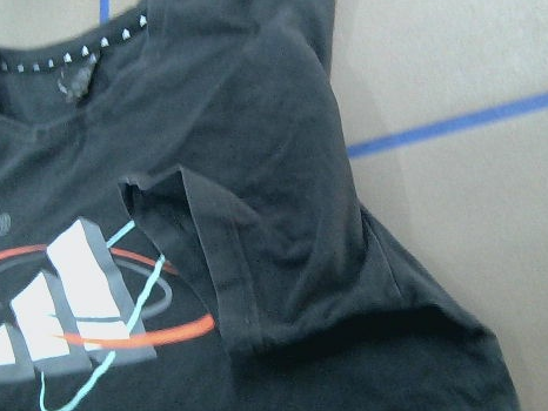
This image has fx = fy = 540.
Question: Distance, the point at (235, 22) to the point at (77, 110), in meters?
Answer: 0.149 meters

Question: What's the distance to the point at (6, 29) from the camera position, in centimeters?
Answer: 53.9 centimeters

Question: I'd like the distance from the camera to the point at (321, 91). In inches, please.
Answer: 14.4 inches

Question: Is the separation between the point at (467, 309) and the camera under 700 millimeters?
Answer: yes

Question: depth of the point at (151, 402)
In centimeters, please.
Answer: 35.6 centimeters

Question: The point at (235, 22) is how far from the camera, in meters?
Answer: 0.431 meters

